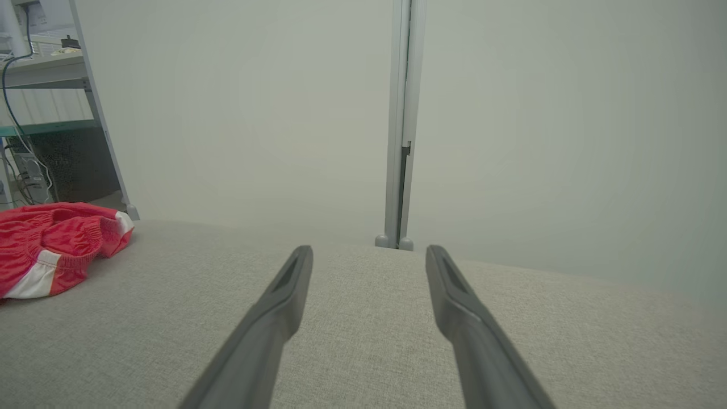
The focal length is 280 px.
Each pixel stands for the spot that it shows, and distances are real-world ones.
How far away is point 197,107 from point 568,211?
1.020m

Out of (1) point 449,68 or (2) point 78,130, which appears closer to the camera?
(1) point 449,68

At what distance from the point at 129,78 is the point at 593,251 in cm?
137.5

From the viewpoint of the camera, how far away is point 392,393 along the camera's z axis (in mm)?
210

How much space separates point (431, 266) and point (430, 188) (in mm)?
651

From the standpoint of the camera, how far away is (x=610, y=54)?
0.519 meters

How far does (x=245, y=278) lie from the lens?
0.351m

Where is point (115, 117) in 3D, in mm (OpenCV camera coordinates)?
(-820, -358, 897)

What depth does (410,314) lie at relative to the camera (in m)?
0.292

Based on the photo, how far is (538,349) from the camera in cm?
25.4

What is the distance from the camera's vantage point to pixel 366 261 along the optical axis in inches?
16.13

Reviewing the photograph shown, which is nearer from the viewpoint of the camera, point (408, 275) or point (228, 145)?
point (408, 275)

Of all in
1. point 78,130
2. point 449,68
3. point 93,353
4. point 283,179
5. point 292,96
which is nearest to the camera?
point 93,353

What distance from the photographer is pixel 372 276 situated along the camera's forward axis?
363 millimetres

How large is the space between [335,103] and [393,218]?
33.5 centimetres

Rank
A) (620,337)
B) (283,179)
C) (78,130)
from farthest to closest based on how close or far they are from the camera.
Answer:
(78,130) > (283,179) > (620,337)

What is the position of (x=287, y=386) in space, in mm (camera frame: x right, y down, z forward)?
(-59, 123, 214)

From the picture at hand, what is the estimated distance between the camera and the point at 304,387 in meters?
0.214

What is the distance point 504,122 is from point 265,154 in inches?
24.62

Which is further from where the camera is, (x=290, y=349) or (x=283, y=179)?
(x=283, y=179)

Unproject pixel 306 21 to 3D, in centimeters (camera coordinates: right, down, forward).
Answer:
(-13.5, -48.2, 65.0)

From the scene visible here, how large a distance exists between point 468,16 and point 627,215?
21.83 inches

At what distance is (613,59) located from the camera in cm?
52.0
